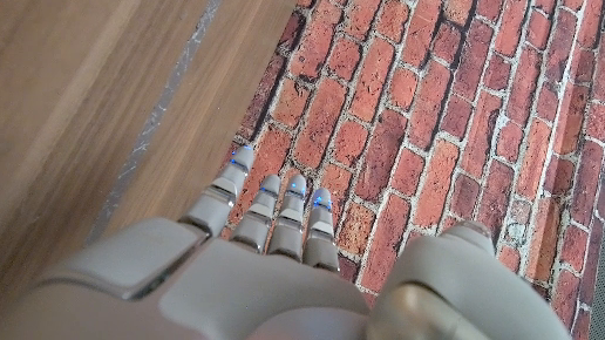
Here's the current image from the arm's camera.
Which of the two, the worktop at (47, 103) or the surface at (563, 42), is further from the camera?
the surface at (563, 42)
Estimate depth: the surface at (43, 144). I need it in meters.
0.146 m
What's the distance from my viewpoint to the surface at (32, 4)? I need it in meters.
0.120 m
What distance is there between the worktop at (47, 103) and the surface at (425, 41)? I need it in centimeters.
66.1 cm
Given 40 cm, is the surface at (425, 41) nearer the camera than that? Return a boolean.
false
